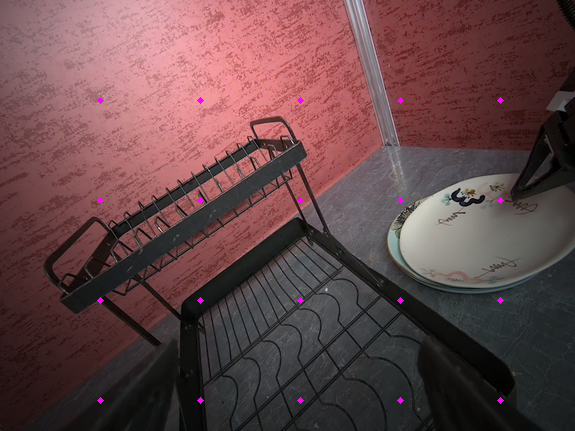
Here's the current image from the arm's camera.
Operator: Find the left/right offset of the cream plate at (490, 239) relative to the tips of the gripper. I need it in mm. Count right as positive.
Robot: 273
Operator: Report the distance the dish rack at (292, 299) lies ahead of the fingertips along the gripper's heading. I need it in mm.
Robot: 249
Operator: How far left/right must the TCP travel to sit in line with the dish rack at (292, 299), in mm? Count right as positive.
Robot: -5
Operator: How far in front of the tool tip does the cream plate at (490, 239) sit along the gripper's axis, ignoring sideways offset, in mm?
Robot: 224
